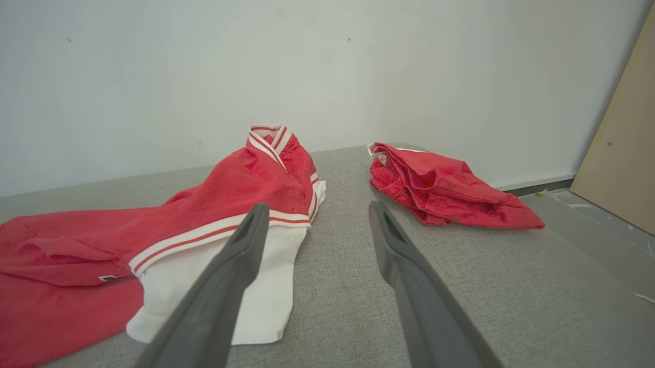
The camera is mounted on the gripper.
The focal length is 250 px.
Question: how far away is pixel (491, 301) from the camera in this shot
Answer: About 20.8 cm

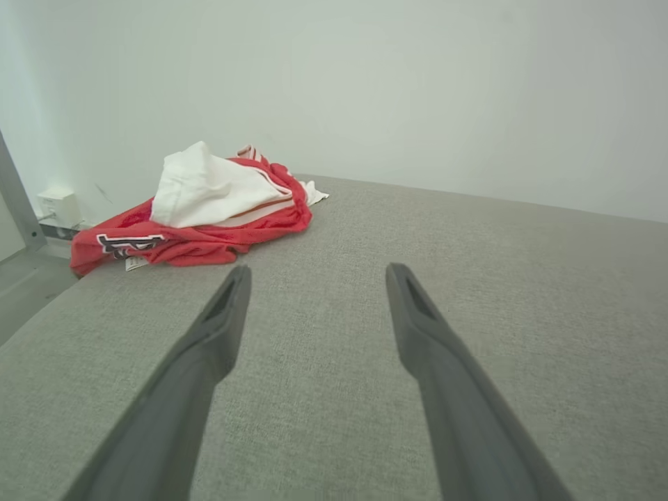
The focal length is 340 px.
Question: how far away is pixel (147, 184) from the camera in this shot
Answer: About 79.9 cm

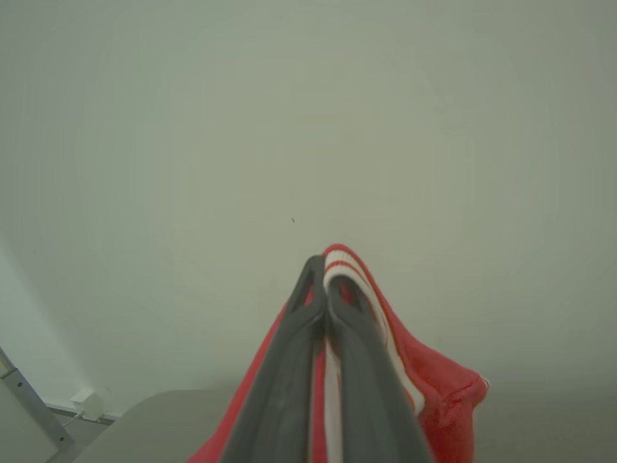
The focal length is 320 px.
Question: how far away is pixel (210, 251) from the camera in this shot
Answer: About 62.3 cm

